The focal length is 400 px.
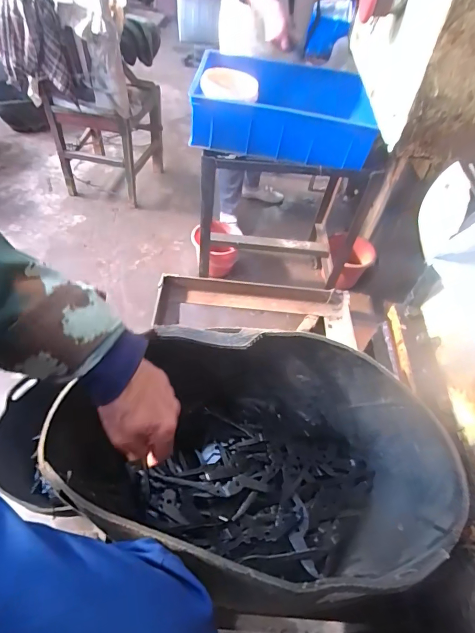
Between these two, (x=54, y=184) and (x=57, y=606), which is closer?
(x=57, y=606)

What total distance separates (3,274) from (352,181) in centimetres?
169.5

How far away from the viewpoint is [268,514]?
1.620 feet

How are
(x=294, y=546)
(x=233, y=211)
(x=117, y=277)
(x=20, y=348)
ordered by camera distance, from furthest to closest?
(x=233, y=211) → (x=117, y=277) → (x=294, y=546) → (x=20, y=348)

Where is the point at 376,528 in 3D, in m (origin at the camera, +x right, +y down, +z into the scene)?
(0.168, 0.257, 0.487)

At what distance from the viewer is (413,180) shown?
1.53m

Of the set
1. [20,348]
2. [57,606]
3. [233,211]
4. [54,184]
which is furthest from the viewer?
[54,184]

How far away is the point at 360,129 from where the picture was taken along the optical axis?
3.517ft

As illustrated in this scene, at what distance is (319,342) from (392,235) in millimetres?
1379

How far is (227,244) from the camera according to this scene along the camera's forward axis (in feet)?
5.33

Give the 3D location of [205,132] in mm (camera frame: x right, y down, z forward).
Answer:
(-93, -522, 1115)

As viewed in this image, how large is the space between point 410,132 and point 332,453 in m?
0.43

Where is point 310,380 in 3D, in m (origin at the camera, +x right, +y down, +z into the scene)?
(0.108, 0.096, 0.592)

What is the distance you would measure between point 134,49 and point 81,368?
174.1 centimetres

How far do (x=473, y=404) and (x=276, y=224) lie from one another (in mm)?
1703

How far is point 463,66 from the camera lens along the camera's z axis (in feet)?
0.87

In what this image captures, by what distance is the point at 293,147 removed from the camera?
1.13 m

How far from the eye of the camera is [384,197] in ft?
5.50

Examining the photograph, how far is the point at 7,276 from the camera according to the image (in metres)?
0.32

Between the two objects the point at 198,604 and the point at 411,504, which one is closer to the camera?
the point at 198,604

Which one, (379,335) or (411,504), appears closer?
(411,504)

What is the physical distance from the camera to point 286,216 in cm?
210.5

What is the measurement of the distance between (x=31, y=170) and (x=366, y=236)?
207.6 cm
